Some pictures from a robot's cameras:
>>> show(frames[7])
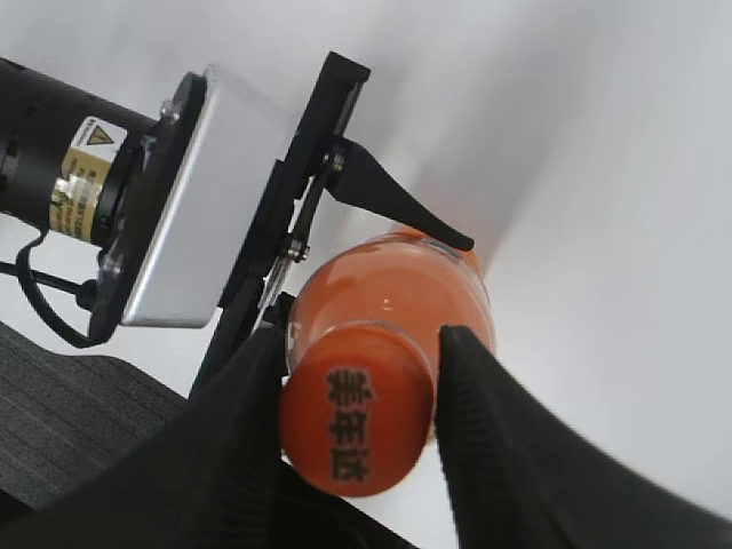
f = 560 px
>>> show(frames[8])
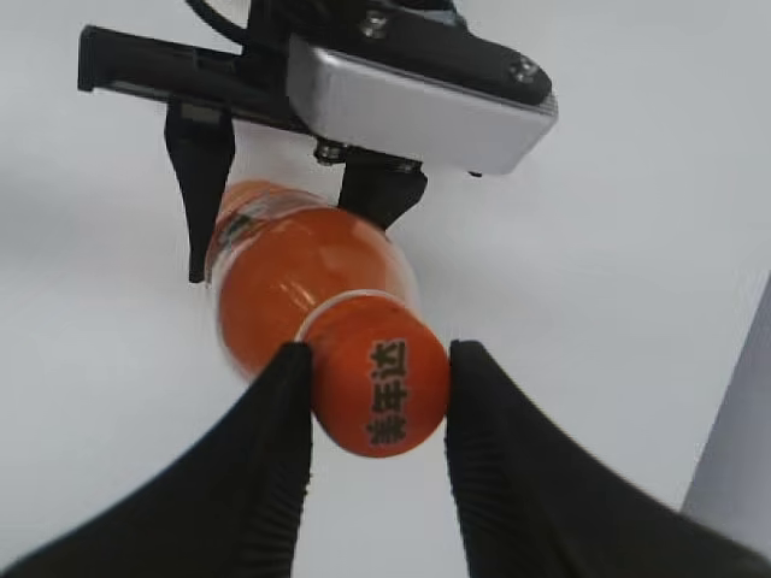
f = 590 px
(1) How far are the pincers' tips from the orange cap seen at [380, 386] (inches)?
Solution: 0.5 inches
